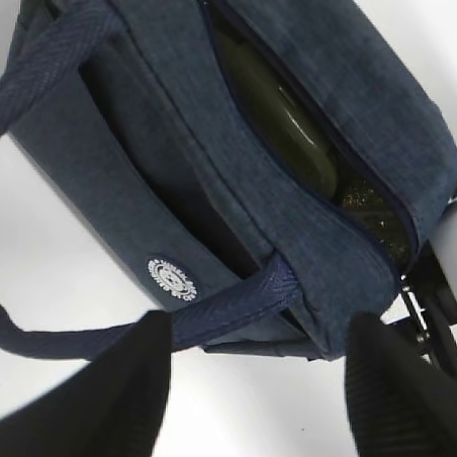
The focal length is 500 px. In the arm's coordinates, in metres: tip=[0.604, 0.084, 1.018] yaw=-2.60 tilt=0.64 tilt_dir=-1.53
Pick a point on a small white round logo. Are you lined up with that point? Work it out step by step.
Small white round logo: pixel (163, 268)
Spot straight below the gripper: (197, 342)
Gap right in the picture ≈ 0.003 m
Gap up in the picture ≈ 0.037 m
Picture right, in the arm's axes = (cos(yaw), sin(yaw)) = (cos(-2.60), sin(-2.60)) = (-0.857, -0.516)
Picture up, in the arm's axes = (-sin(yaw), cos(yaw)) = (0.516, -0.857)
Move = gap right × picture right + gap up × picture up = 0.003 × (-0.857, -0.516) + 0.037 × (0.516, -0.857) = (0.017, -0.033) m
Target = tip + move = (0.604, 0.084) + (0.017, -0.033) = (0.621, 0.051) m
Distance to move = √(0.017² + (-0.033)²) = 0.037 m
Lined up (within 0.02 m)? 0.037 ≥ 0.02, so no
